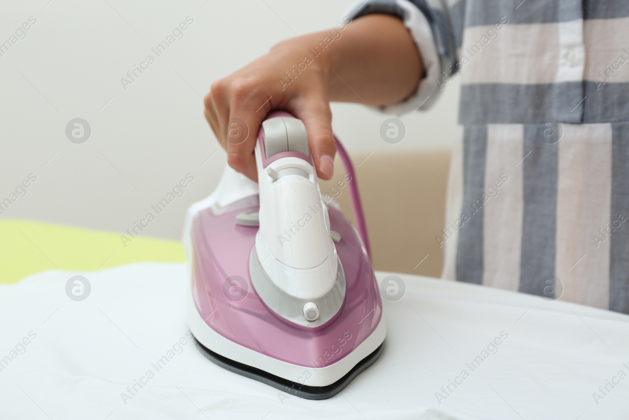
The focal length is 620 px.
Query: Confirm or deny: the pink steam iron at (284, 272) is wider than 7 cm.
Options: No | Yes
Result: Yes
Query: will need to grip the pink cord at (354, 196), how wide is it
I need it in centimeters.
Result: 0.7 cm
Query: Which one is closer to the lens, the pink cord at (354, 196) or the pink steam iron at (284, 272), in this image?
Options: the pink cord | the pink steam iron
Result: the pink steam iron
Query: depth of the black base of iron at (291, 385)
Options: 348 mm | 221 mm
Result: 348 mm
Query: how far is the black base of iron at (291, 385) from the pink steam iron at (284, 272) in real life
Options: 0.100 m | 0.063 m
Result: 0.063 m
